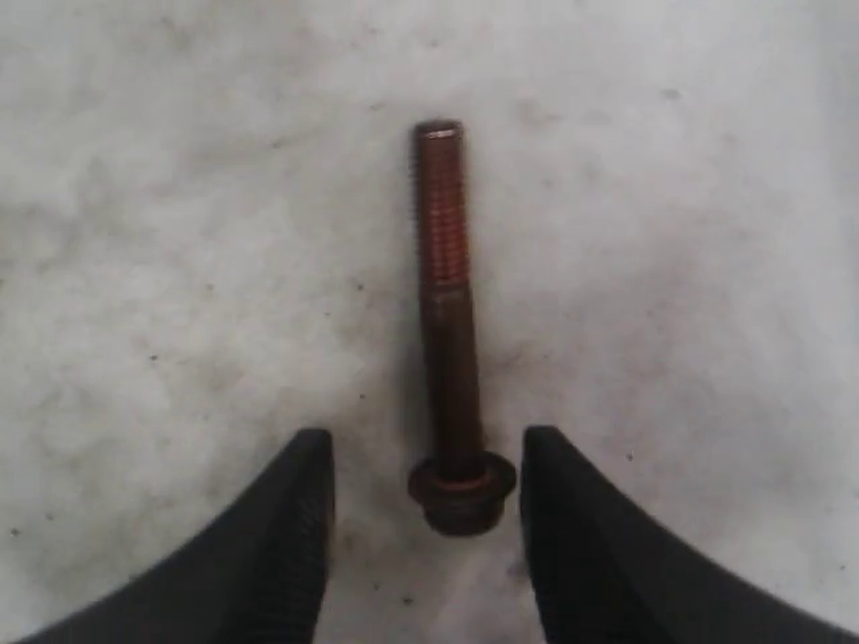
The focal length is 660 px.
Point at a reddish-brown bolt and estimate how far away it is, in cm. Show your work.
Pixel: (451, 336)
Opposite edges: (462, 126), (462, 535)
Apparent size = 535 − 126 = 409 px
Real size ≈ 7.4 cm
Distance = focal length × real size ÷ apparent size = 660 × 7.4 ÷ 409 = 11.9 cm
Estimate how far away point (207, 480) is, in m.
0.126
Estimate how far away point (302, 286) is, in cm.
11.8
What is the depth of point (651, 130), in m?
0.123
